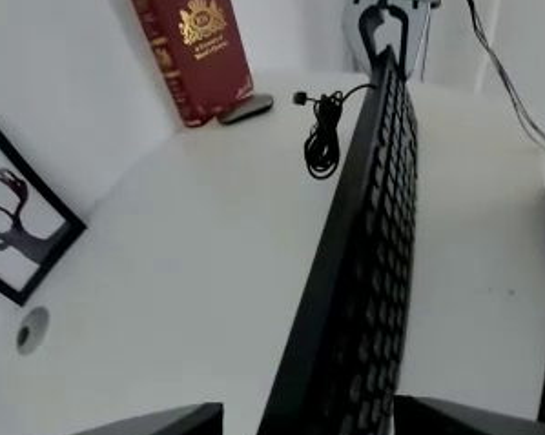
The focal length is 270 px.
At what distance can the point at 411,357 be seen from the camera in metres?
0.18

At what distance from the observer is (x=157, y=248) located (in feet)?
1.06

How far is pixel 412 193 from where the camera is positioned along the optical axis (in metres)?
0.27

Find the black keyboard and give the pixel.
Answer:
(363,266)

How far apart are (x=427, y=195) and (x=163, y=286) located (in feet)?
1.01

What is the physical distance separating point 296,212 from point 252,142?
0.17m

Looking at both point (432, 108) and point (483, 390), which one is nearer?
point (483, 390)

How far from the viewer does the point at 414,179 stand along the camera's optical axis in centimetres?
28.9

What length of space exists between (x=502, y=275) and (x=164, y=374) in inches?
12.77

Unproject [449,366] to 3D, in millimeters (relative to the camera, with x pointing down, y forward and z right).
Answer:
(112, 165, 135)

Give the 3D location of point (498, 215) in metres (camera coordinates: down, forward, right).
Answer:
(-0.010, 0.245, 0.244)

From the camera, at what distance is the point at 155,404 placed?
0.645ft

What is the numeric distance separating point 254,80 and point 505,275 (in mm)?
612

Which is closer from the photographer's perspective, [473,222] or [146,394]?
[146,394]

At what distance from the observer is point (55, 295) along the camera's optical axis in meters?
0.32

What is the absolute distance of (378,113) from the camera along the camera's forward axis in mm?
204

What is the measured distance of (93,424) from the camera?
192 millimetres

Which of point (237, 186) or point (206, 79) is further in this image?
point (206, 79)
